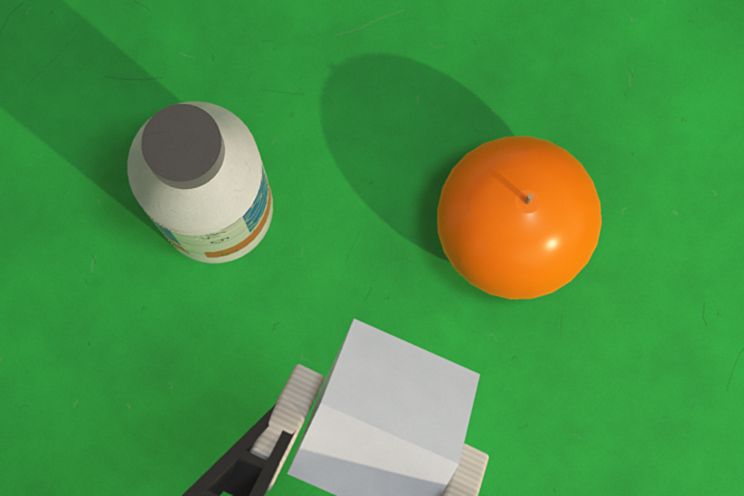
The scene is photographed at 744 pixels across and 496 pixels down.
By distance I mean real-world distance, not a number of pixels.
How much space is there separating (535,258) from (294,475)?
0.666ft

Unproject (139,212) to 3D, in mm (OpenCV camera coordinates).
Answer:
(-106, -16, 603)

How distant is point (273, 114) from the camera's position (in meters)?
0.612

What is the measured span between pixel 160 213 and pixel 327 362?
11.7 centimetres

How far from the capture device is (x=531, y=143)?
0.554 metres

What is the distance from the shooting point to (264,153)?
609 millimetres

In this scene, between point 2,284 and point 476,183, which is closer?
point 476,183

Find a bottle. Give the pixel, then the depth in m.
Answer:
[201, 180], 0.495 m

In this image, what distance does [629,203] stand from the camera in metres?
0.605

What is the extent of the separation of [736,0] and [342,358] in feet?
1.129

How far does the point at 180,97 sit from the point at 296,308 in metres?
0.113

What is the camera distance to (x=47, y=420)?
58.6cm

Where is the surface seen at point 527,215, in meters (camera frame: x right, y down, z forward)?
(0.063, -0.013, 0.538)

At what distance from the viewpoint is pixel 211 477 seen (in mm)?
327

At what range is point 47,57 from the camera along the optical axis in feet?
2.022

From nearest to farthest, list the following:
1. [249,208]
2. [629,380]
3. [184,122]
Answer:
1. [184,122]
2. [249,208]
3. [629,380]

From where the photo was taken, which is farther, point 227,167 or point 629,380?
point 629,380

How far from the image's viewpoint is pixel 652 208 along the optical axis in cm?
60.5
